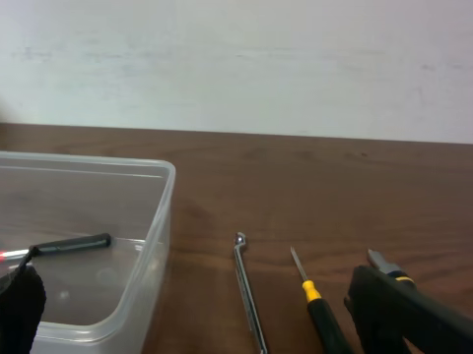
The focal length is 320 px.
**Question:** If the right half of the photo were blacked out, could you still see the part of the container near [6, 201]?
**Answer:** yes

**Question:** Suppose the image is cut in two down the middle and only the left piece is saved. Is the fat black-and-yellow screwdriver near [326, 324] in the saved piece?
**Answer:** no

